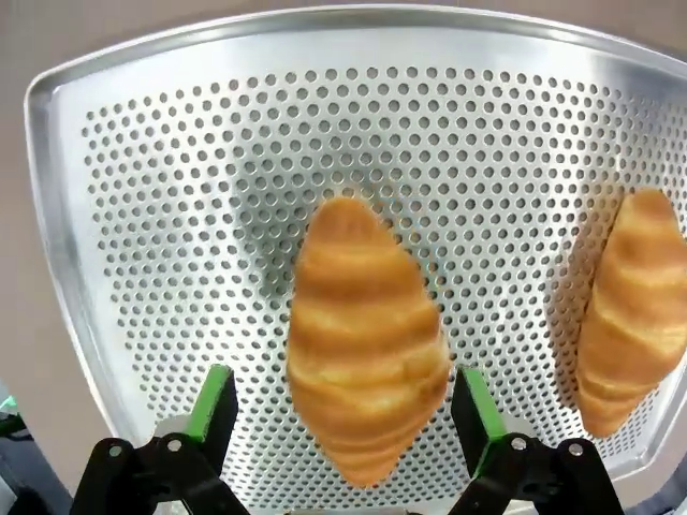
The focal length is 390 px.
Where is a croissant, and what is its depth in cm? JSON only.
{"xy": [367, 334], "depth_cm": 13.6}
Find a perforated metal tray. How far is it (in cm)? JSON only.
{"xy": [141, 215], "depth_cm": 16.0}
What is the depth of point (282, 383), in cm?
19.2
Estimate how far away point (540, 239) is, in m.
0.167
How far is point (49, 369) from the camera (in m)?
0.193
